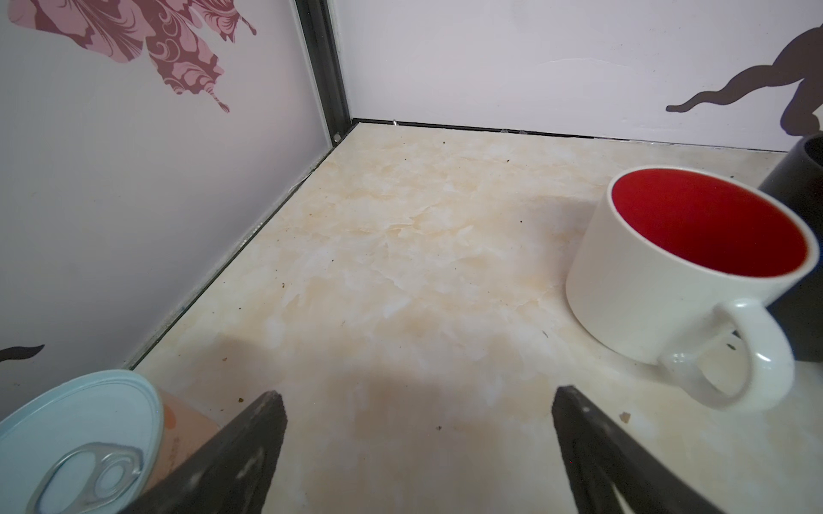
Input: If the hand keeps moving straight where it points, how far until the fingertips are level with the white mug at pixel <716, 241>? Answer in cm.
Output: Approx. 9.4 centimeters.
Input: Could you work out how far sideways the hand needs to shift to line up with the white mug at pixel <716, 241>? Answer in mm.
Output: Around 185 millimeters to the right.
